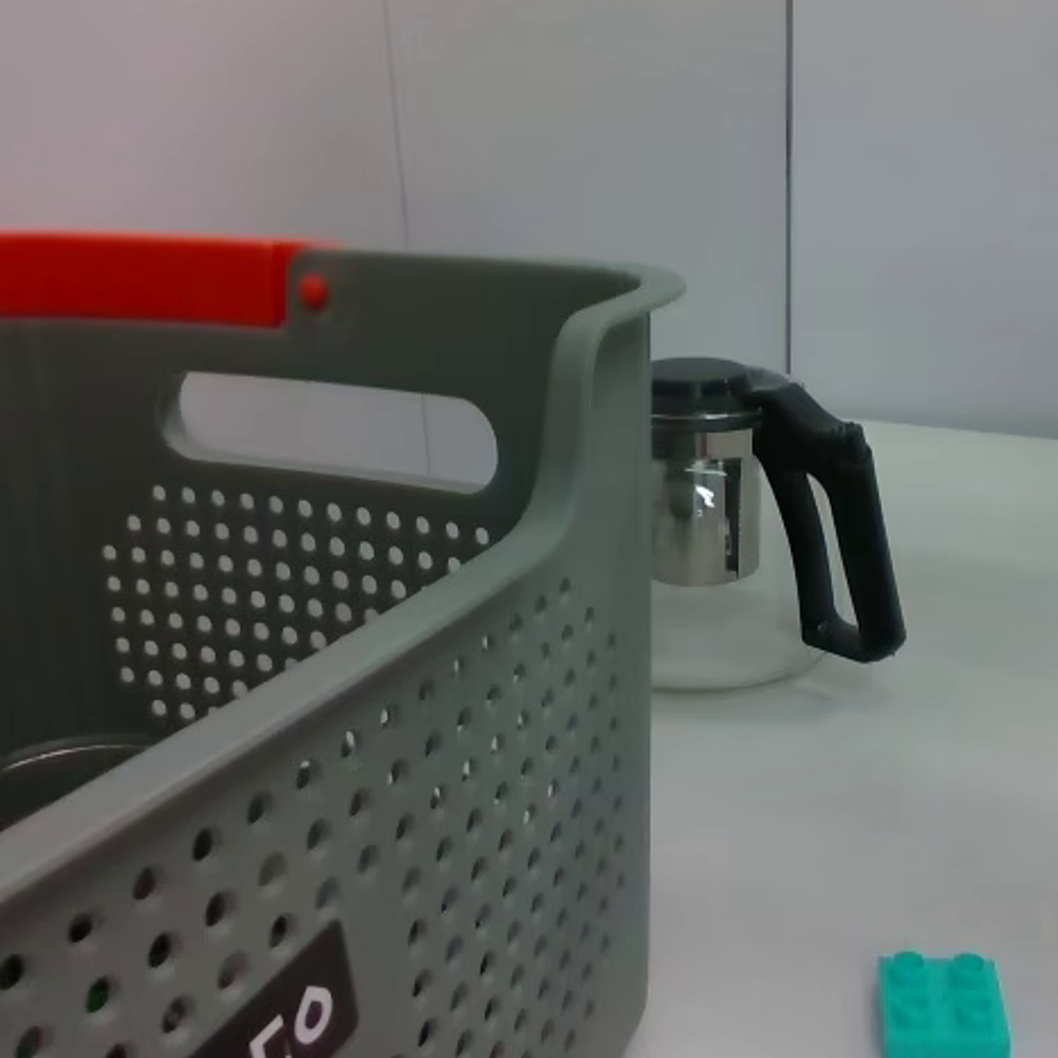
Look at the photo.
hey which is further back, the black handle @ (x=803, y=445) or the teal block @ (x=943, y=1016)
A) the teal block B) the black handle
B) the black handle
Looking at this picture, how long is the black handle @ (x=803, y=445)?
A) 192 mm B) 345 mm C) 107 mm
C) 107 mm
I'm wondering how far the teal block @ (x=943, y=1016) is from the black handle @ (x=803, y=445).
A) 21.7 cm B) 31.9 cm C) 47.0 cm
A) 21.7 cm
